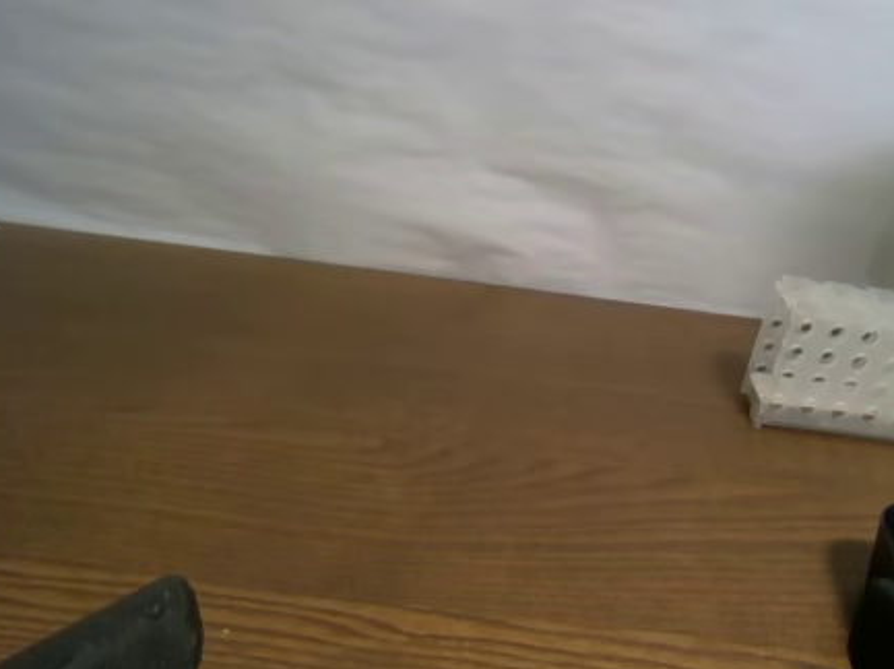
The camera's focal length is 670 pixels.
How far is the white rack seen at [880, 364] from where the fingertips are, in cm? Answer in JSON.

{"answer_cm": 43.2}

